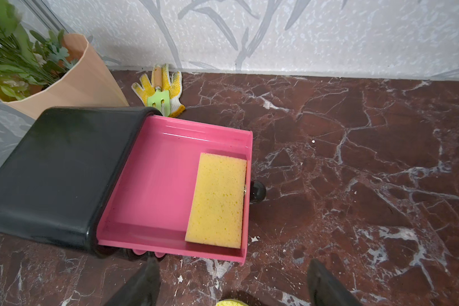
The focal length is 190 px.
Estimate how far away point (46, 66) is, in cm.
40.0
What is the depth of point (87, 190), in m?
0.22
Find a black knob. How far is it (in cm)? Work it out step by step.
Location: (257, 191)
Opposite edges: (257, 202), (259, 181)
Size in the image = sqrt((259 - 257)^2 + (202 - 181)^2) = 21 px
Actual size: about 2.8 cm
Depth = focal length * actual size / size in the image = 190 * 2.8 / 21 = 25.3 cm
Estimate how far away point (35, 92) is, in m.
0.40
